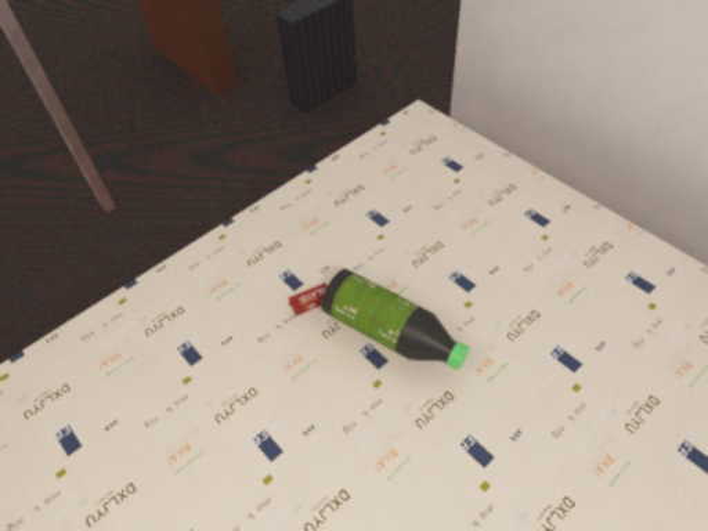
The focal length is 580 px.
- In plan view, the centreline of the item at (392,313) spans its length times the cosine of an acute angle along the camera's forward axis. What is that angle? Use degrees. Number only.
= 52
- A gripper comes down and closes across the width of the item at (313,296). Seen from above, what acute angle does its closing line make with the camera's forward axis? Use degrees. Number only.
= 26
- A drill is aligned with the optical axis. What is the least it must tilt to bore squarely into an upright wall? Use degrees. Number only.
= 52
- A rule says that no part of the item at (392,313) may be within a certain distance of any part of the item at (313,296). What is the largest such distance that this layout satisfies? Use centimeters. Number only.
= 0.9
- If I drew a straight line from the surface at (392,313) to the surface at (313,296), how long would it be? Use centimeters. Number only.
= 11.8
